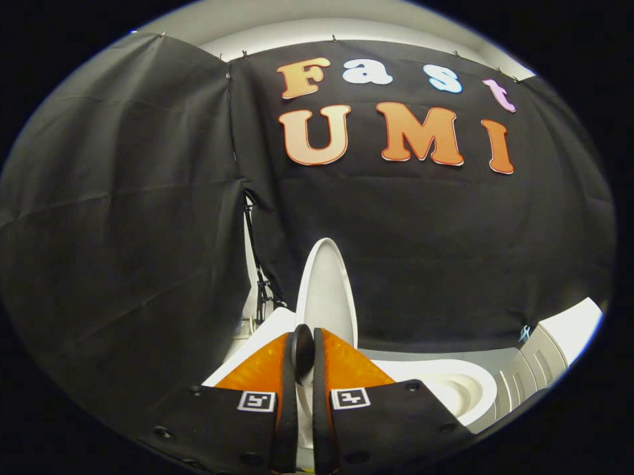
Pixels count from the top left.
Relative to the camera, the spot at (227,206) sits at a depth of 98.9 cm.
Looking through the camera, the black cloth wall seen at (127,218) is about 51.1 cm away.
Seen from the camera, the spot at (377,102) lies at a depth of 81.3 cm.
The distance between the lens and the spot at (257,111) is 94.8 cm.
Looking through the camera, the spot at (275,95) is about 92.0 cm away.
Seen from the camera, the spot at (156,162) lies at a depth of 59.4 cm.
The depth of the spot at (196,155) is 76.8 cm.
